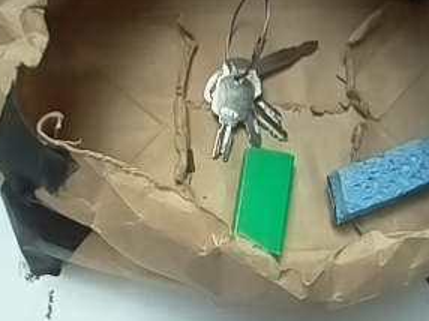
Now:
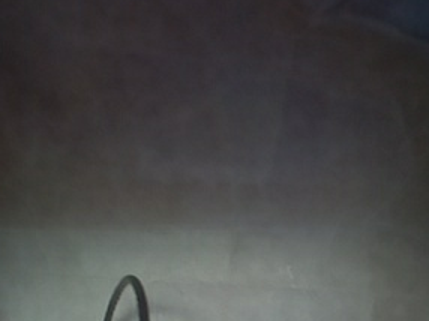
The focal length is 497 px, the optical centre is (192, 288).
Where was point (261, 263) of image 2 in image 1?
[279, 5]
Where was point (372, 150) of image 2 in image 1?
out of view
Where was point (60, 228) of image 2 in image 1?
[208, 0]
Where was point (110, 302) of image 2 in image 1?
[229, 22]
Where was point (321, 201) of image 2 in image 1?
out of view
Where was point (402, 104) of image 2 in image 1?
out of view
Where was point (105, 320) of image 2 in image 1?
[229, 28]
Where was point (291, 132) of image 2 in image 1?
out of view
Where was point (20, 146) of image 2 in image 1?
out of view
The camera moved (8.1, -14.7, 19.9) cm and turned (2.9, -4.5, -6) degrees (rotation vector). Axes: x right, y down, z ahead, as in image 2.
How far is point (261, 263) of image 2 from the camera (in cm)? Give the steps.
Same point in image 1: (279, 5)
Lens distortion: too large to triangulate
Estimated depth ≈ 10.4 cm
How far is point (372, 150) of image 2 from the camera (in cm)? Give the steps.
Same point in image 1: out of view, so can't triangulate
Estimated depth ≈ 9.2 cm
